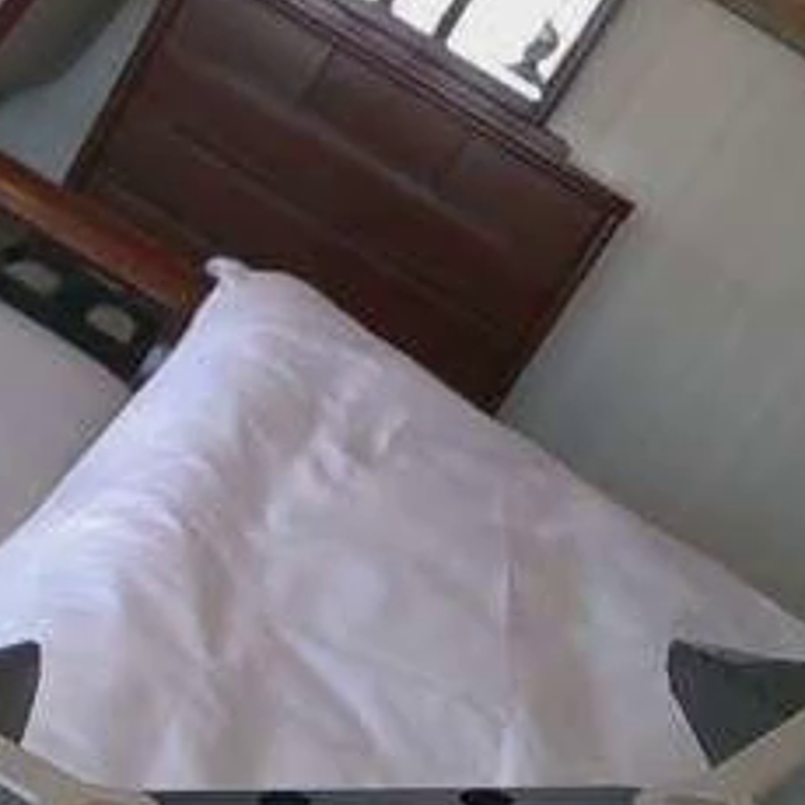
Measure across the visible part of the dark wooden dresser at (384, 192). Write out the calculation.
Real size ≈ 114.0 cm
Opposite edges: (134, 58), (572, 293)
Size in the image = sqrt((572 - 134)^2 + (293 - 58)^2) = 497 px
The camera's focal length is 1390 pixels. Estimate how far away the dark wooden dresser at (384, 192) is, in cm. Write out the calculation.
Depth = focal length * real size / size in the image = 1390 * 114.0 / 497 = 318.8 cm
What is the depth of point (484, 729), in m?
0.924
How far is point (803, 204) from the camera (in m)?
3.535
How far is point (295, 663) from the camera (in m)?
0.897
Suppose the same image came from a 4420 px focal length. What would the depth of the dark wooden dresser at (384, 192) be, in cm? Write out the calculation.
Depth = focal length * real size / size in the image = 4420 * 114.0 / 497 = 1013.8 cm
